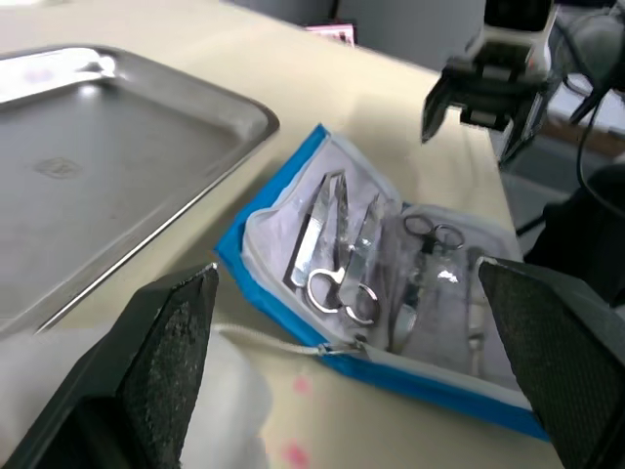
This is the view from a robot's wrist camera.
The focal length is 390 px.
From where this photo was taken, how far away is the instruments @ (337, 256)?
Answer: 0.224 m
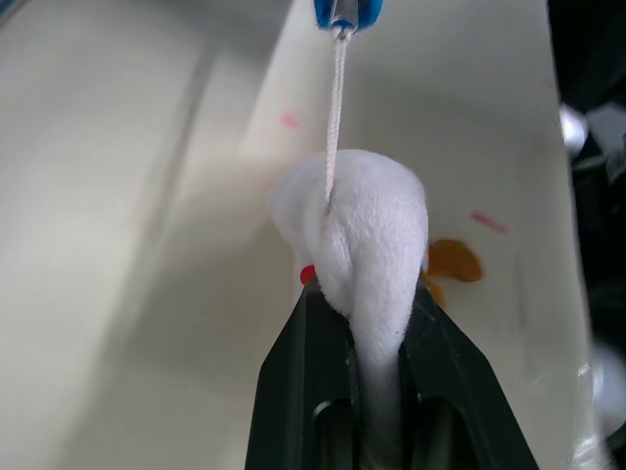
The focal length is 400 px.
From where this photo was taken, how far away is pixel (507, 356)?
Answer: 0.134 m
